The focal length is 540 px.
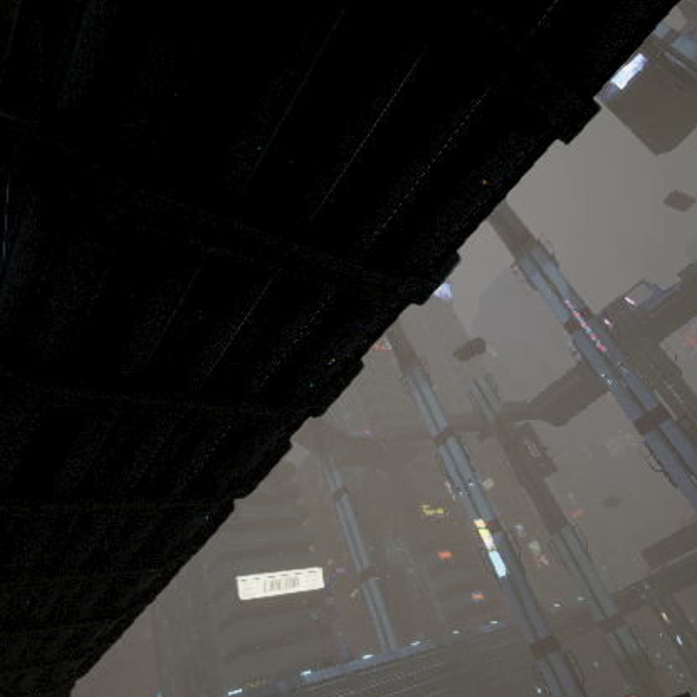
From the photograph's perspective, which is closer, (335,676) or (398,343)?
(335,676)

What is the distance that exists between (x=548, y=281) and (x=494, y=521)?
19876 mm

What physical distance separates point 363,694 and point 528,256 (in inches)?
1455

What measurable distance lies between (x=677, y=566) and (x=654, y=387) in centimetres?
1713

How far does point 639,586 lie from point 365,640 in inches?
1371

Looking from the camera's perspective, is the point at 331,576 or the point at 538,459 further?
the point at 538,459

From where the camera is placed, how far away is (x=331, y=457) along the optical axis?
5934 centimetres

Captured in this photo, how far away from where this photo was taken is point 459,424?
61.4 m

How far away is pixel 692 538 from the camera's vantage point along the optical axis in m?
50.5

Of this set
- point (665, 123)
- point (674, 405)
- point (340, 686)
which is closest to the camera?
point (340, 686)

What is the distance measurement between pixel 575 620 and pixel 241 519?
119 ft

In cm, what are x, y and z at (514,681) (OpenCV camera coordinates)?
(1587, 3168, 4844)

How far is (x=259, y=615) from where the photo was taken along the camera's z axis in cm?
5298

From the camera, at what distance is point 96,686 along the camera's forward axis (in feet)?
206

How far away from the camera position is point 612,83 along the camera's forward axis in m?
41.6

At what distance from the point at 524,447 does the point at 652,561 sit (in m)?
18.2

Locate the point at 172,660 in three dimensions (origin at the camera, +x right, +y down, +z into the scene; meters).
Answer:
(-19.26, 34.61, 58.40)

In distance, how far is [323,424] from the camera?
203 feet

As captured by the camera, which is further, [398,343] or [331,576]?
[398,343]

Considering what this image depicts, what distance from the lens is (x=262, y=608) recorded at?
173 feet

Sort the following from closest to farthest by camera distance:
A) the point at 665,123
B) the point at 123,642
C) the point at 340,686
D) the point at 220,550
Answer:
the point at 340,686 < the point at 665,123 < the point at 220,550 < the point at 123,642

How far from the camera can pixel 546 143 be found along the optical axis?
10.4ft

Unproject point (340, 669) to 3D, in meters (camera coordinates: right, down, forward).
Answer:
(-0.56, 25.19, 40.69)
